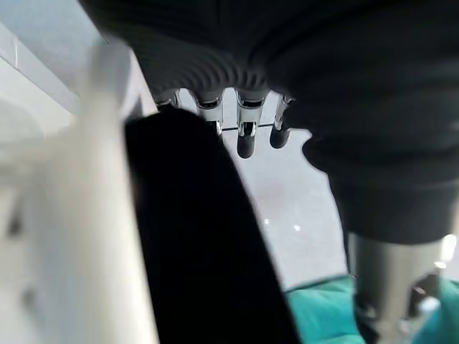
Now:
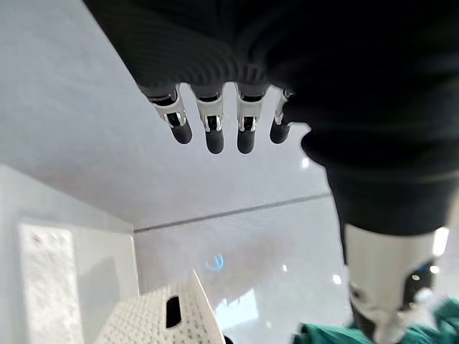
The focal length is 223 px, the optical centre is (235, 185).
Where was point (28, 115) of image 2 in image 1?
out of view
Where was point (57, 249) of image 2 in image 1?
out of view
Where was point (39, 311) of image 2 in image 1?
out of view
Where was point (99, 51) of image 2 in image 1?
out of view
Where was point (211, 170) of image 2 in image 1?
hidden
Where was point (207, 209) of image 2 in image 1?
hidden
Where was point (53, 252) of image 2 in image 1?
out of view
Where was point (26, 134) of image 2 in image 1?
out of view
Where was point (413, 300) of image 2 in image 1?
on the gripper
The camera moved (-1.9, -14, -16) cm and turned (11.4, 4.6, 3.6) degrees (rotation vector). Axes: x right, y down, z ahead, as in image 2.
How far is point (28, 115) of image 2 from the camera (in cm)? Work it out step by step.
Same point in image 1: out of view, so can't triangulate
Depth by eye ≈ 55.4 cm
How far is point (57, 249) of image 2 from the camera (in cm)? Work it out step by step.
Same point in image 1: out of view, so can't triangulate
Depth by eye ≈ 22.8 cm
